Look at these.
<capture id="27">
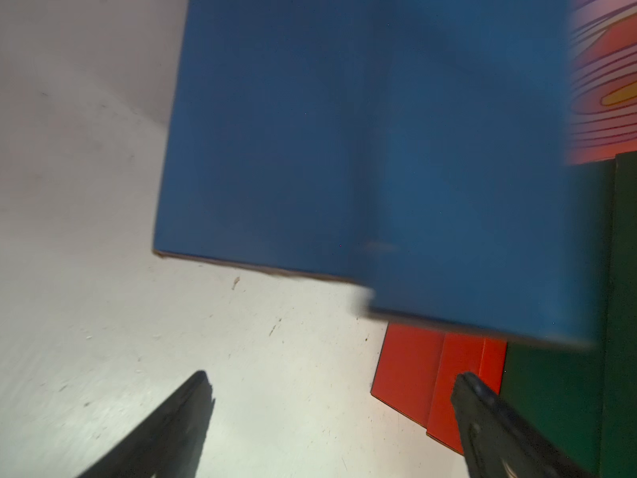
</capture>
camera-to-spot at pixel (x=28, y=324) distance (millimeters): 158
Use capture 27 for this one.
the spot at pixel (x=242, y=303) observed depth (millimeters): 232
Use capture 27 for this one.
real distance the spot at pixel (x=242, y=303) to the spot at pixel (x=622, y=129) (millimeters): 707
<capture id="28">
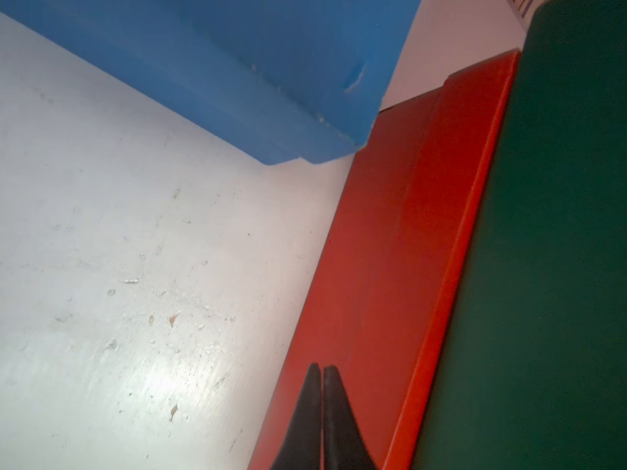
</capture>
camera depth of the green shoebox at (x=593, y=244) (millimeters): 83
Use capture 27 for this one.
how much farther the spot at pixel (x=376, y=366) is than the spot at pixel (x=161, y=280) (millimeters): 144
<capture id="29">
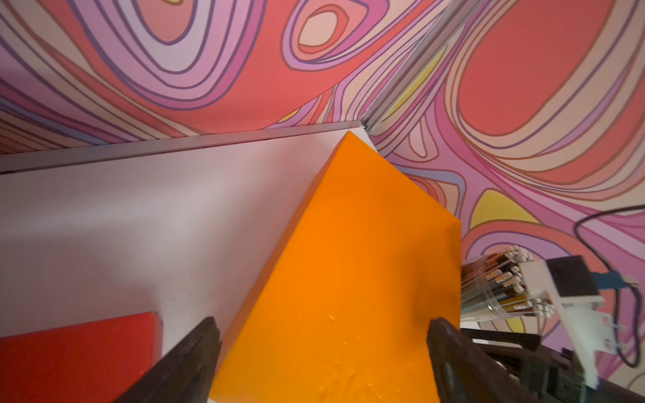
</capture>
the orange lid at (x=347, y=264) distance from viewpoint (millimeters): 268
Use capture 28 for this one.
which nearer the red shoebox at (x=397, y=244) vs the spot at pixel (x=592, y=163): spot at pixel (x=592, y=163)
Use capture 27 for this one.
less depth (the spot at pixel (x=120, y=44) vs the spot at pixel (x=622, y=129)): spot at pixel (x=120, y=44)
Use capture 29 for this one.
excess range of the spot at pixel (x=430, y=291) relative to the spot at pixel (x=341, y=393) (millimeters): 100
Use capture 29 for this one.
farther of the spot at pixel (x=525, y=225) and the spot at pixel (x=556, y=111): spot at pixel (x=525, y=225)
